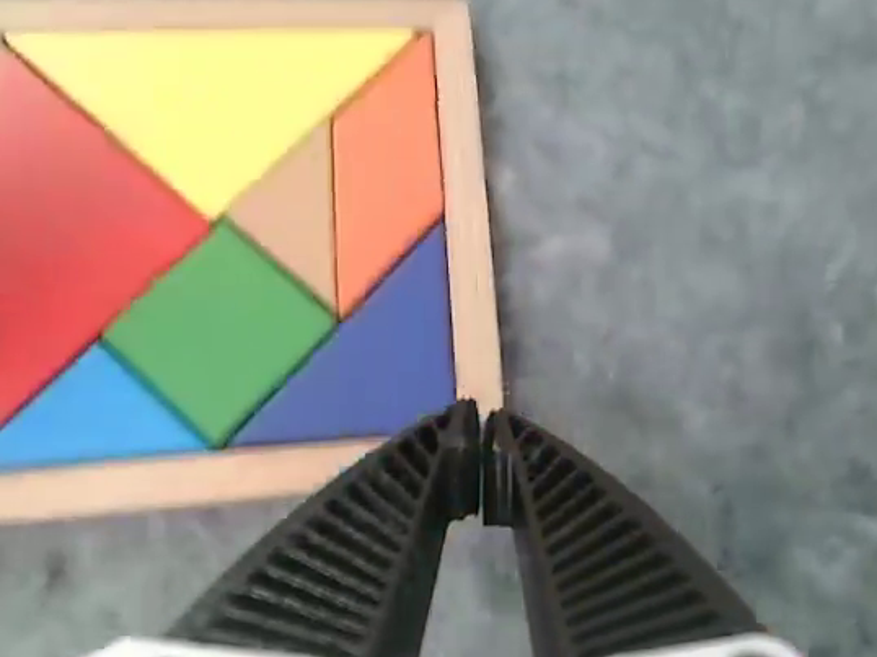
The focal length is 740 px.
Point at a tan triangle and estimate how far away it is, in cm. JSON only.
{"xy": [284, 212], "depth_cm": 17.3}
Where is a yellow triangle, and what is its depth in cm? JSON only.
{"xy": [207, 105], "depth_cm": 17.9}
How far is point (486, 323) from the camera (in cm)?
16.8
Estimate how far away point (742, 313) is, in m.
0.184
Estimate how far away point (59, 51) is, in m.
0.180
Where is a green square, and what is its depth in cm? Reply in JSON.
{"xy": [225, 325], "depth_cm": 16.5}
